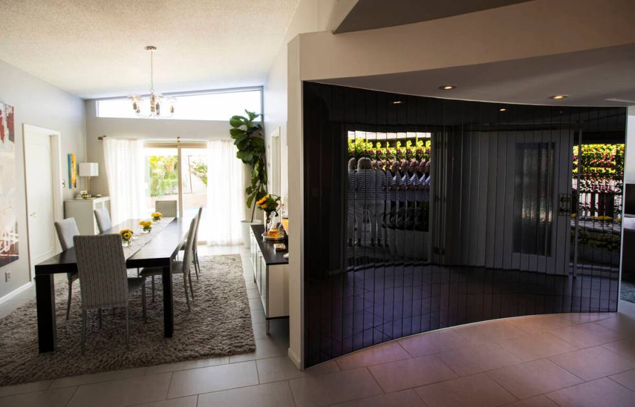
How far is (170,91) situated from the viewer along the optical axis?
6836 mm

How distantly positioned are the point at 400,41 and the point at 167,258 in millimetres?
2455

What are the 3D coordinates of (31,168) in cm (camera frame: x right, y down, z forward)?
(-388, -47, 496)

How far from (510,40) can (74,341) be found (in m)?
3.94

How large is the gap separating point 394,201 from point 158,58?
365cm

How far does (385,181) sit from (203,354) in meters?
1.98

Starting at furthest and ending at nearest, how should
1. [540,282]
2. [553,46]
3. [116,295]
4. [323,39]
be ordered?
1. [540,282]
2. [116,295]
3. [323,39]
4. [553,46]

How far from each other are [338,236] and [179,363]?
1.53 m

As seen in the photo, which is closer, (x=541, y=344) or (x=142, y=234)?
(x=541, y=344)

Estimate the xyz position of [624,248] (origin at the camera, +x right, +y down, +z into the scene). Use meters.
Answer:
(4.04, 0.59, 4.80)

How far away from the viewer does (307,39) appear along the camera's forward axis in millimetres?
2508

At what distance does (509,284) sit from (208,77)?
5.27 meters

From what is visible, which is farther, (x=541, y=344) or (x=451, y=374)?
(x=541, y=344)

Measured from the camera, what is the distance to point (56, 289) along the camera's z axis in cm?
433

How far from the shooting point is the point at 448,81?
262 cm

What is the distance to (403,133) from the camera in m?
2.98

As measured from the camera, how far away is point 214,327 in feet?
10.9

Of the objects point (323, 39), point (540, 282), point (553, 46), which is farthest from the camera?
point (540, 282)

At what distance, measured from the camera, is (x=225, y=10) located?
11.7ft

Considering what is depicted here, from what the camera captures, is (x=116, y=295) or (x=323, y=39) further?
(x=116, y=295)

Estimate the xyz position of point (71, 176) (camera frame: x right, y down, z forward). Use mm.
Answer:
(-4012, -439, 5961)

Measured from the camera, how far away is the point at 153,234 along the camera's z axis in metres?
4.17

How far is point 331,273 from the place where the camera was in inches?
110
